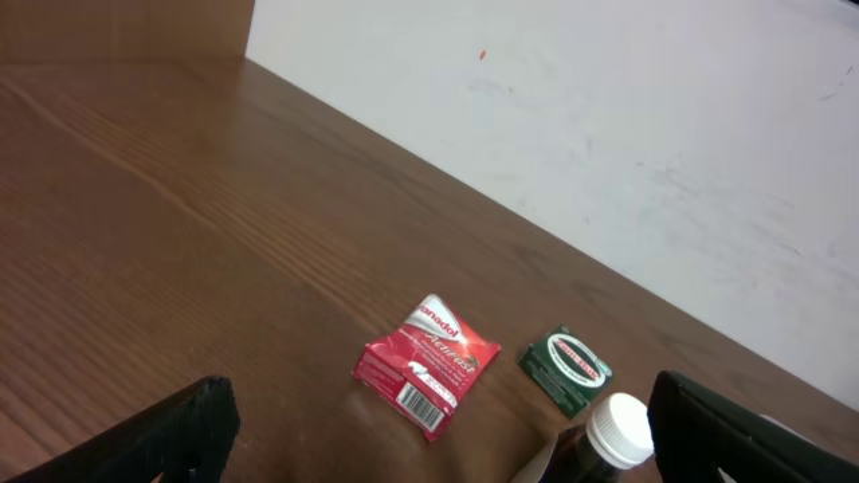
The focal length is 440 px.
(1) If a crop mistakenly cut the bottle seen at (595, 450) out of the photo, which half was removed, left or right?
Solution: right
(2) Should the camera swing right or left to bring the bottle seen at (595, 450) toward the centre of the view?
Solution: right
